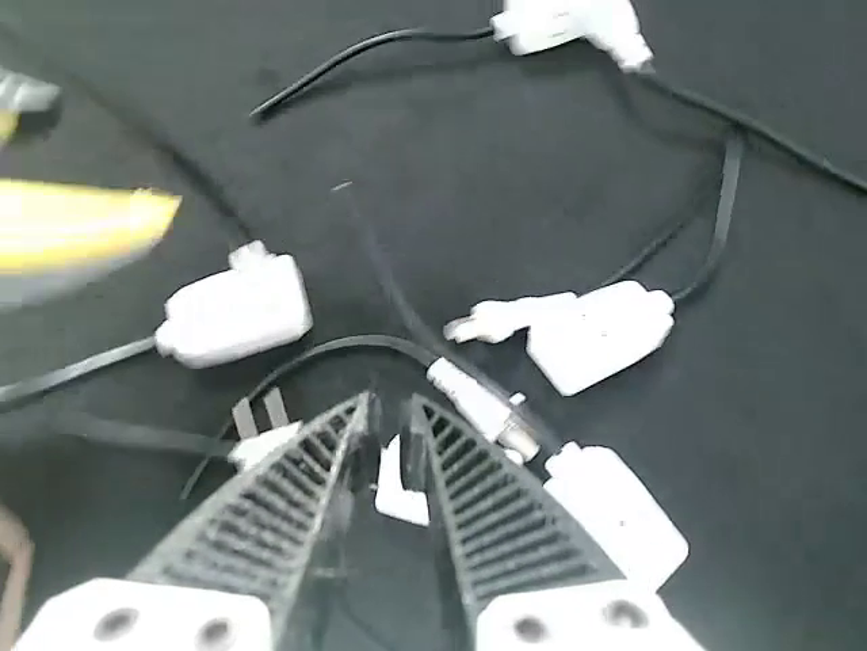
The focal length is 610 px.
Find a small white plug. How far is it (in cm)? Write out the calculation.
Pixel: (534, 26)
Edge pixels: (495, 35), (641, 35)
Span in pixels = 641 - 495 = 146 px
Actual span: about 6.9 cm
Distance = focal length * actual span / span in pixels = 610 * 6.9 / 146 = 28.8 cm
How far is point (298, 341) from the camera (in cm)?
25.4
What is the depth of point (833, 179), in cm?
27.7
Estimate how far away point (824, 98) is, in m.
0.290
